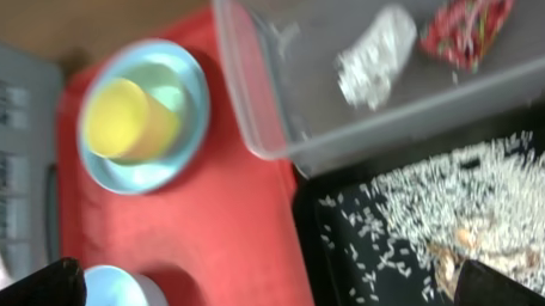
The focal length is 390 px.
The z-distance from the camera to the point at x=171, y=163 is 42 centimeters.
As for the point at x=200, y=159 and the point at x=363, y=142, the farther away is the point at x=200, y=159.
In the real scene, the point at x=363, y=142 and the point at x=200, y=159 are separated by 20 centimeters, point to point.
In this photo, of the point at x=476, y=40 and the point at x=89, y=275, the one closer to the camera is the point at x=476, y=40.
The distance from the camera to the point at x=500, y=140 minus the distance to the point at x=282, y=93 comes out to -8 centimeters.
